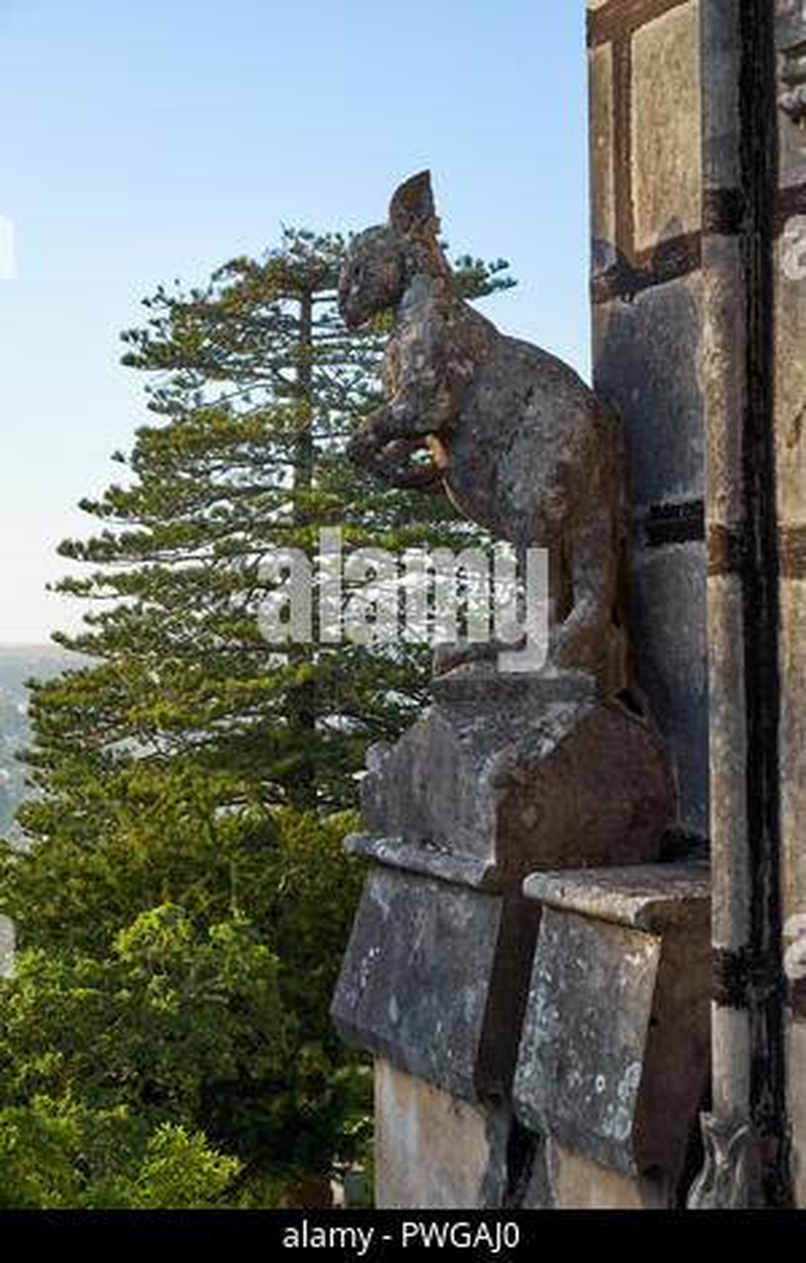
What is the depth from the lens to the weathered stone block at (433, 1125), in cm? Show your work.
Edge pixels: (382, 1060), (382, 1208)
Actual span across the line of sight ≈ 31.0 cm
Apparent span = 1208 − 1060 = 148 px
Focal length ≈ 1490 px
Distance from the camera = focal length × actual span / apparent span = 1490 × 31.0 / 148 = 312.1 cm
